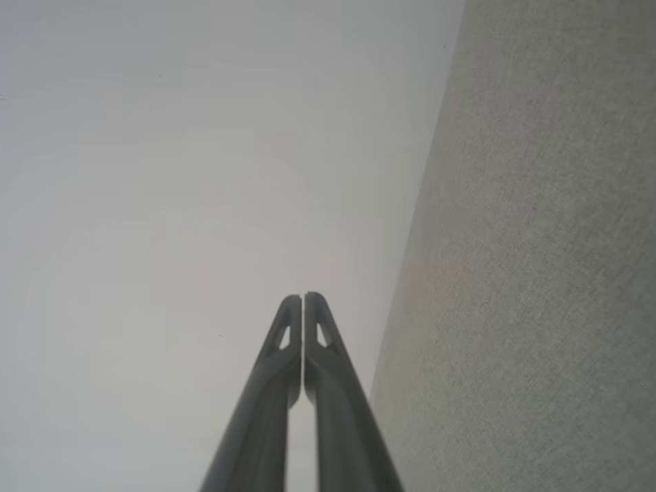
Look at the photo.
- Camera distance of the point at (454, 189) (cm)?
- 31.0cm from the camera.
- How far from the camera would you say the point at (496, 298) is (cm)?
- The camera is 23.8cm from the point at (496, 298).
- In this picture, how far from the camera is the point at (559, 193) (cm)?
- Depth: 18.7cm.
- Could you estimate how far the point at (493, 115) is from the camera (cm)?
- I'd say 25.4cm.
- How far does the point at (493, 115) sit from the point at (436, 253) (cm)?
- Estimated: 13.6cm.
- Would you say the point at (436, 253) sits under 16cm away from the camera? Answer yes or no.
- no
